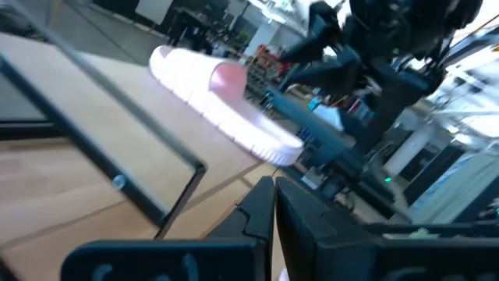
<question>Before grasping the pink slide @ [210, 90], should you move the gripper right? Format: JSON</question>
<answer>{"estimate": false}</answer>
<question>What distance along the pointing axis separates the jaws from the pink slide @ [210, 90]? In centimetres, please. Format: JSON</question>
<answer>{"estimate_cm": 15.0}</answer>
